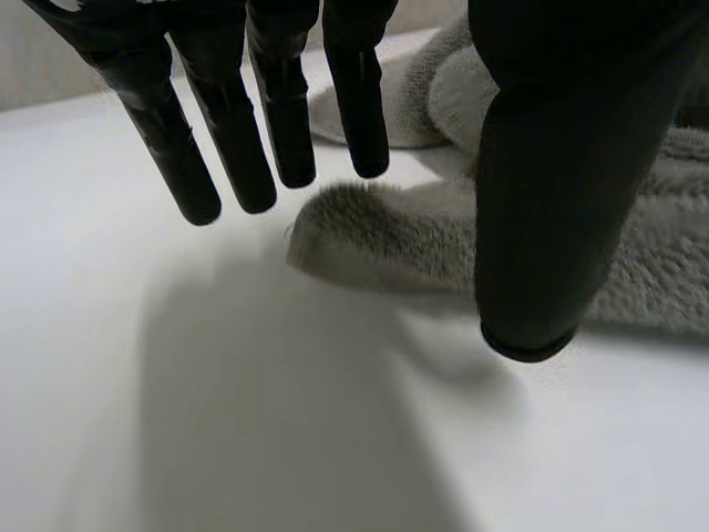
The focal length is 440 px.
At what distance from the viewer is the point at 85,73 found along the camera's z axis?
57.5cm

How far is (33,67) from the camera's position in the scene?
0.556 meters

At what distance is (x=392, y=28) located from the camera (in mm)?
661
